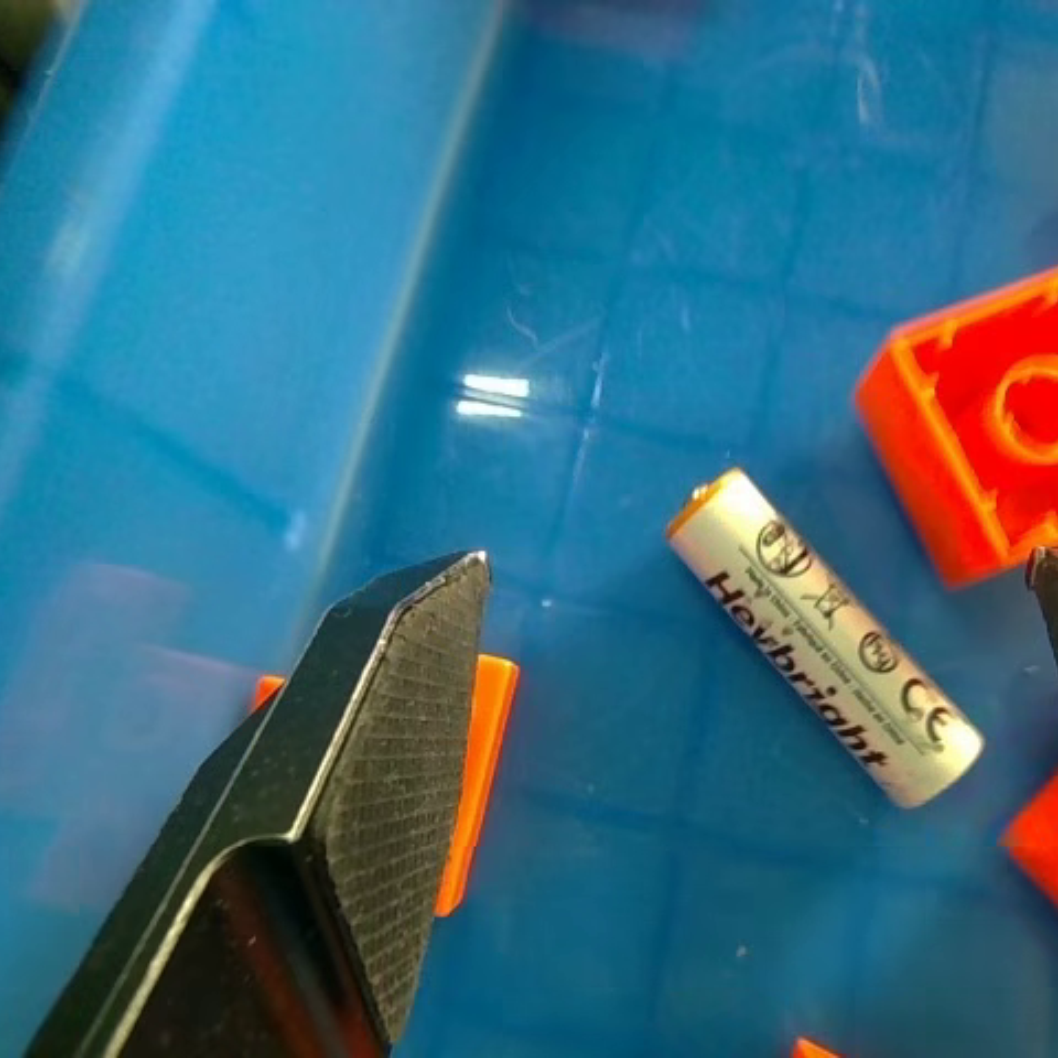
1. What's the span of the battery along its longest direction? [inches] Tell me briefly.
Around 2.1 inches long.
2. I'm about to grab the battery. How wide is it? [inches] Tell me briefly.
Approximately 0.6 inches.
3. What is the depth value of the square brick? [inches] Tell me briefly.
5.0 inches, roughly.
